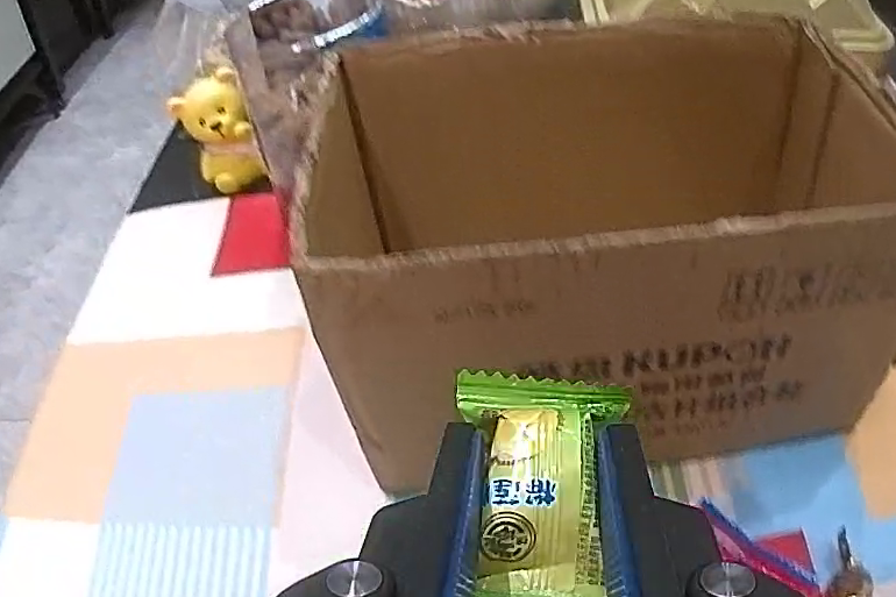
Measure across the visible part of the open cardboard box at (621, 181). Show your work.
Physical size ≈ 19.9 cm
Endpoints: (603, 25), (653, 459)
Apparent size = sqrt((653 - 603)^2 + (459 - 25)^2) = 437 px
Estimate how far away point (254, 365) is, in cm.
37.7
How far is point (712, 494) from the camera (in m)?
0.31
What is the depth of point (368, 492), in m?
0.32
